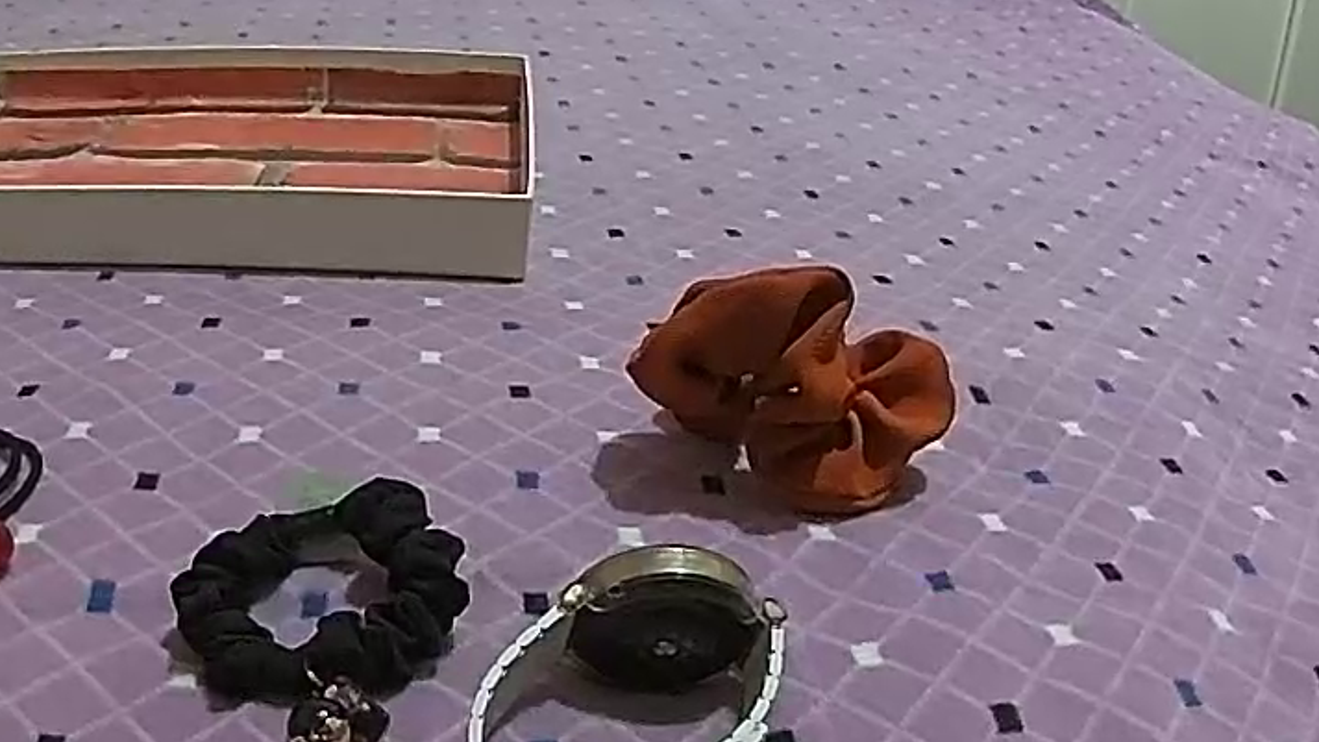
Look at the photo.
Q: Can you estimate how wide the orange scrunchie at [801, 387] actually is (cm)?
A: Roughly 5.4 centimeters.
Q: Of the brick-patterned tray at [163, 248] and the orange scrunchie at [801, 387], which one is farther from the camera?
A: The brick-patterned tray, I'd say.
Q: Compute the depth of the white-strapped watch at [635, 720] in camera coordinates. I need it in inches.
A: About 9.7 inches.
